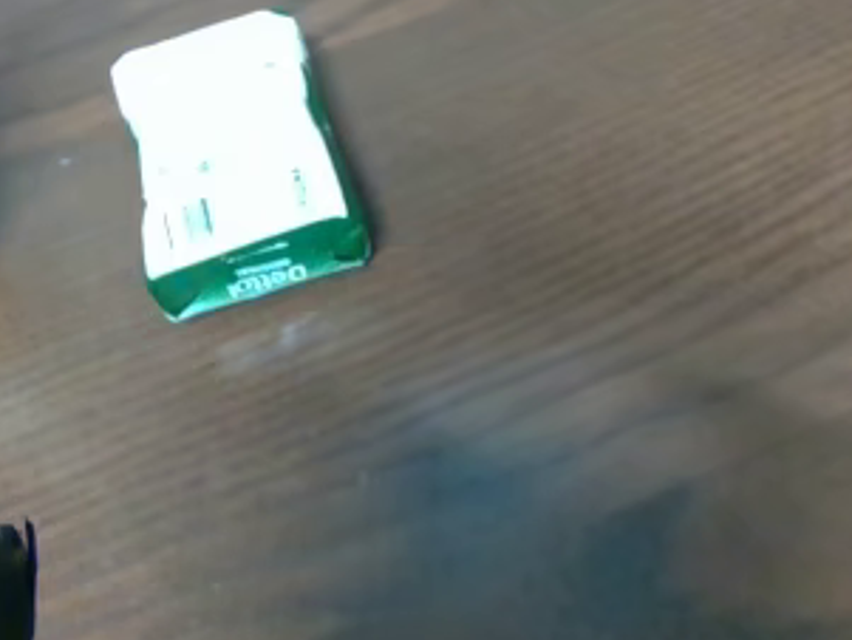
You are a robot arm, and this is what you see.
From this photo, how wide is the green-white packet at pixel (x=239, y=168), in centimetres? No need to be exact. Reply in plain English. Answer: Side to side, the width of the green-white packet at pixel (x=239, y=168) is about 5 cm.
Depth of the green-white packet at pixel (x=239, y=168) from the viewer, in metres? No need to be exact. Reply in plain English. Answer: Looking through the camera, the green-white packet at pixel (x=239, y=168) is about 0.24 m away.
